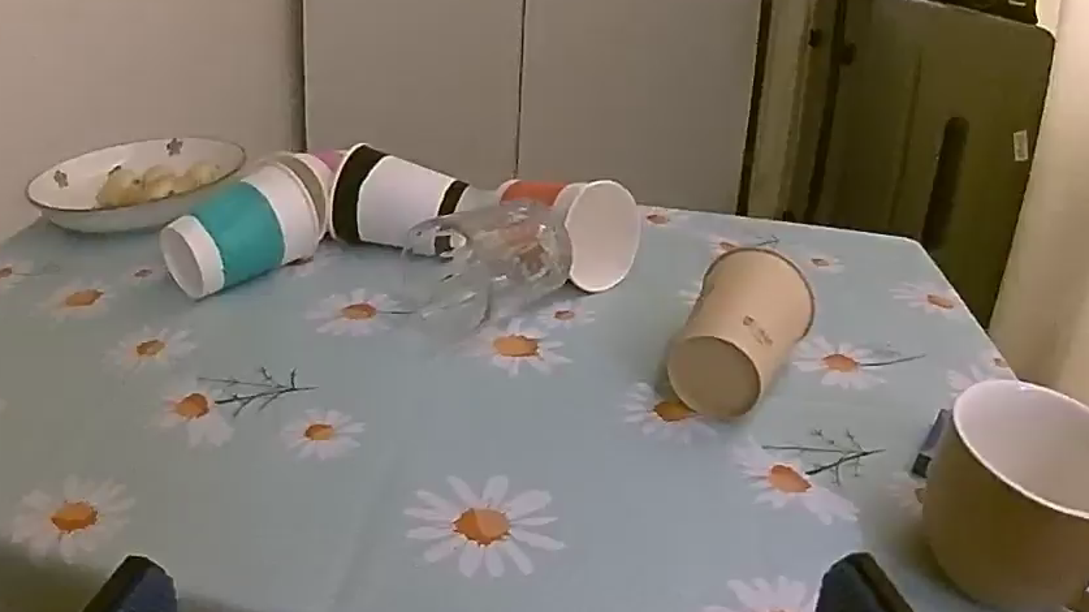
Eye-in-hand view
Q: Which side of the brown mug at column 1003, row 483 would I tap, right or left as seen in the image, to move it farther from the teal-banded paper cup at column 258, row 225?
A: Left.
Q: With col = 1 - int(2 * x / width), which index would the beige paper cup at column 757, row 307 get, column 1 or column 0?
A: Column 0.
Q: Laying a cloth over one half of the frame, left or right, which half leaves the teal-banded paper cup at column 258, row 225 covered?
A: Left.
Q: To pan the camera from the beige paper cup at column 757, row 307 toward the brown mug, which way should it not turn, right or left?
A: Left.
Q: If someone said the brown mug is nearer the camera than the beige paper cup at column 757, row 307, would they be wrong or right?
A: Right.
Q: Which would a tape measure from the camera show a smaller reading for, the beige paper cup at column 757, row 307 or the brown mug?
A: The brown mug.
